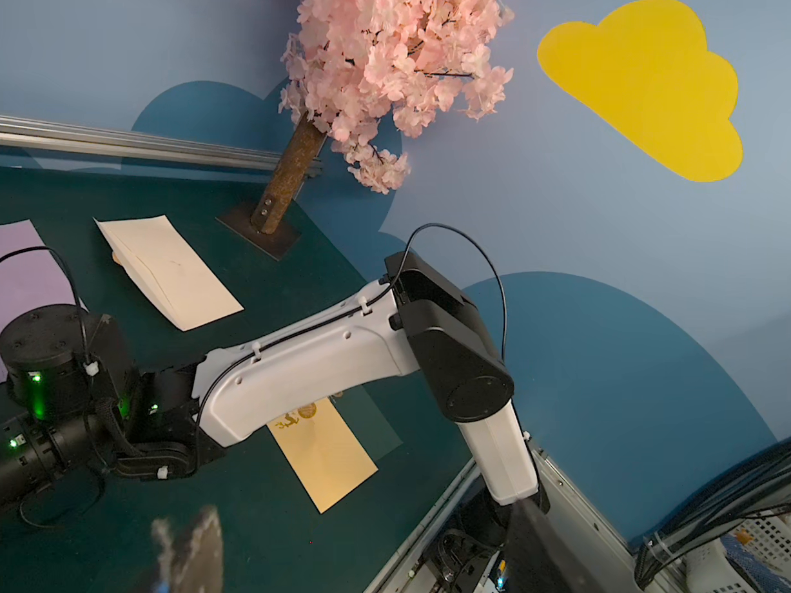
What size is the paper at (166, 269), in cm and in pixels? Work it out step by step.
Physical size ≈ 20.1 cm
Opposite edges: (125, 220), (210, 321)
Size in the image = √((210 − 125)² + (321 − 220)²) = 132 px
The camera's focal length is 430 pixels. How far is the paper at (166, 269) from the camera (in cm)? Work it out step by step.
Distance from the camera = focal length × physical size / size in the image = 430 × 20.1 / 132 = 65.5 cm
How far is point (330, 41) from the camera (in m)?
0.588
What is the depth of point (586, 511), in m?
0.765
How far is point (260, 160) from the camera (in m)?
0.909
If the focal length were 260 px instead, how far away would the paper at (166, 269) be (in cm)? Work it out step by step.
Distance from the camera = focal length × physical size / size in the image = 260 × 20.1 / 132 = 39.6 cm
